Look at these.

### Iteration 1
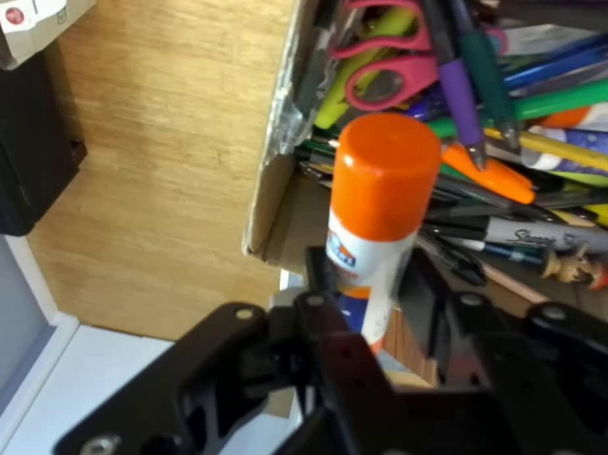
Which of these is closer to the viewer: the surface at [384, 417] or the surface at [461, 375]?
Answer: surface at [384, 417]
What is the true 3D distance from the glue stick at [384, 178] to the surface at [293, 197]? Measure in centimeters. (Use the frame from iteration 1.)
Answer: 17.9

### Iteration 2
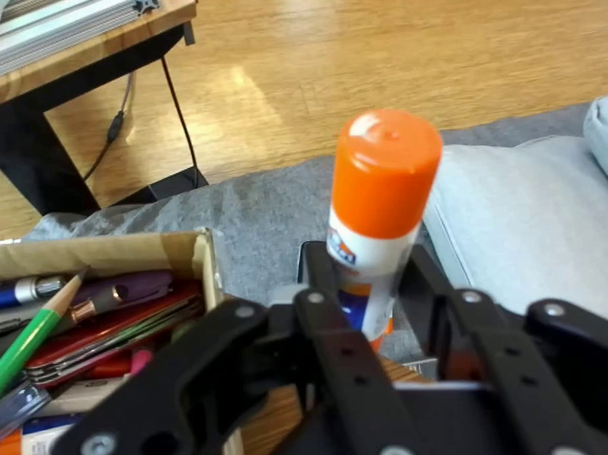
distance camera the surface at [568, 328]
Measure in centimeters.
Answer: 11.7
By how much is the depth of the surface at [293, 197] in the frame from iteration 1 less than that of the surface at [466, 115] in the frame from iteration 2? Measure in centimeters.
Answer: 133.0
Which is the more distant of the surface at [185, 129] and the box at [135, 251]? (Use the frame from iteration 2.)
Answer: surface at [185, 129]
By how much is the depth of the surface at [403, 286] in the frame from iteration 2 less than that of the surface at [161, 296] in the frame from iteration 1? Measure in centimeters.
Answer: 213.9
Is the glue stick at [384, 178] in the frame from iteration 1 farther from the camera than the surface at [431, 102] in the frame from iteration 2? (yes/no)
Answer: no
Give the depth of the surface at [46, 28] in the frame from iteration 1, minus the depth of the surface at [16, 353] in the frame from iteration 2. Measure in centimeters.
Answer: 91.2
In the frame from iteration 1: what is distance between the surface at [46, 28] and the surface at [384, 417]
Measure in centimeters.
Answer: 131.2
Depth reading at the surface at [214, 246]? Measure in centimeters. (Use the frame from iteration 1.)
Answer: 197.6
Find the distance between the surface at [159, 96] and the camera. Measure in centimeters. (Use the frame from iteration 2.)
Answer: 148.7
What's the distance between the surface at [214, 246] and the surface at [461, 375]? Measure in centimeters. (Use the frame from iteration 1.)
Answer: 191.0
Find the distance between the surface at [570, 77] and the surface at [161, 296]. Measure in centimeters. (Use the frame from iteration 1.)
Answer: 227.9
